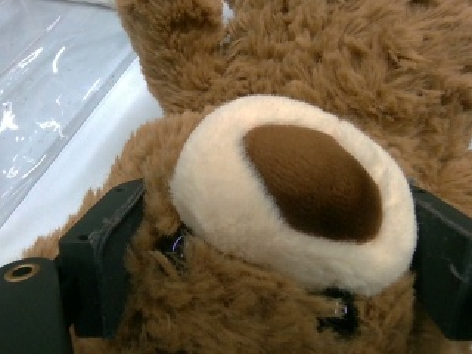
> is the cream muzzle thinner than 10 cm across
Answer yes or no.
Yes.
